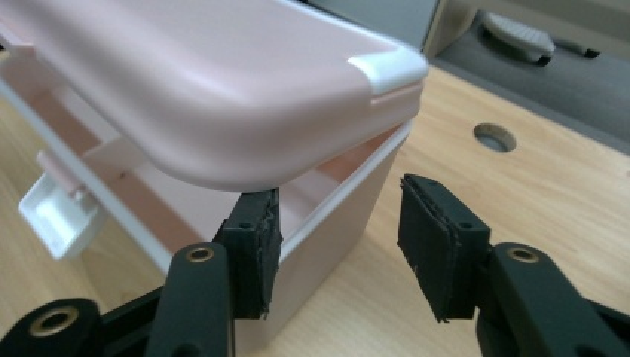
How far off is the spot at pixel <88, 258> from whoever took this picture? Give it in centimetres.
approx. 25.3 cm
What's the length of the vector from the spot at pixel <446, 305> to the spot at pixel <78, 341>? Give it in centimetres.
approx. 7.2 cm
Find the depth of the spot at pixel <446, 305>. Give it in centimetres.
approx. 7.6 cm
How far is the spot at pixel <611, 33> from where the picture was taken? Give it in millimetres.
approx. 1061 mm
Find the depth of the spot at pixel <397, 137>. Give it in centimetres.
approx. 18.5 cm
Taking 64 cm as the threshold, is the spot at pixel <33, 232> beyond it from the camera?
no
